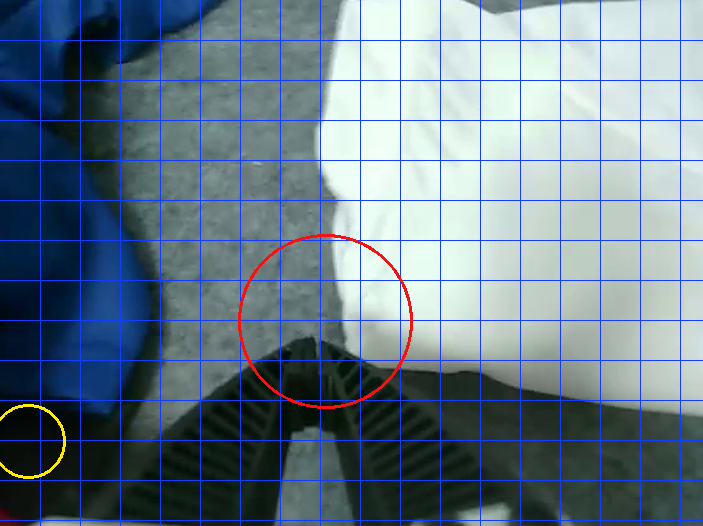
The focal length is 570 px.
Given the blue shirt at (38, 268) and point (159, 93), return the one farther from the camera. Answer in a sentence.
I'd go with point (159, 93).
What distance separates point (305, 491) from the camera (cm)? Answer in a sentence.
I'd say 15.2 centimetres.
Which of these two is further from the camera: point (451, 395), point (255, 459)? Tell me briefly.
Point (451, 395).
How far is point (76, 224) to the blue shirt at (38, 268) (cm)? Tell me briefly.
Somewhere around 1.7 centimetres.
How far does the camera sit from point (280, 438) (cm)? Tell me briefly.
Roughly 10.7 centimetres from the viewpoint.
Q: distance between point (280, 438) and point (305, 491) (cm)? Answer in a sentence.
It comes to 5.2 centimetres.
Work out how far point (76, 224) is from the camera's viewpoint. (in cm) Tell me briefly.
Approximately 17.3 centimetres.
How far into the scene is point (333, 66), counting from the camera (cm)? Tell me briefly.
18.4 centimetres, roughly.
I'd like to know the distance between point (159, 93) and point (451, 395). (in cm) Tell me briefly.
Somewhere around 14.6 centimetres.
